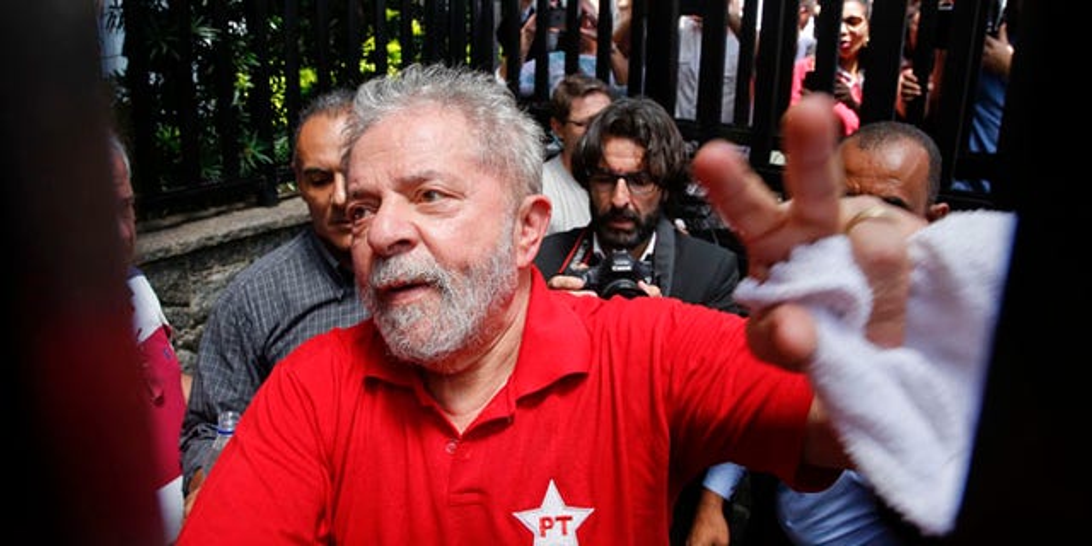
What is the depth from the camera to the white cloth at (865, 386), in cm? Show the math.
Edges: (942, 217), (942, 535)
True size across the view ≈ 31.2 cm
Apparent size = 535 - 217 = 318 px
Focal length ≈ 800 px
Depth = focal length × true size / apparent size = 800 × 31.2 / 318 = 78.5 cm
